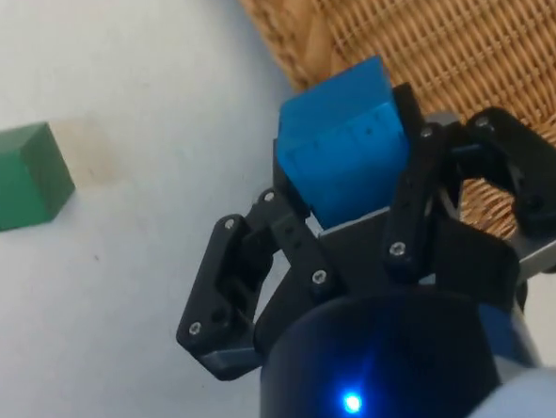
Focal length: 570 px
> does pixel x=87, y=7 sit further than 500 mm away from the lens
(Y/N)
N.
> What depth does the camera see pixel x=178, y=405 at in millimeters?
Around 492 mm.
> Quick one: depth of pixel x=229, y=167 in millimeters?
Around 388 mm.
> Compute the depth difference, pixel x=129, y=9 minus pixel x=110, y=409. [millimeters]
Around -153 mm.
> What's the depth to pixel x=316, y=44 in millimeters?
Around 315 mm.
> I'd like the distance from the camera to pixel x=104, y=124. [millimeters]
Around 372 mm.
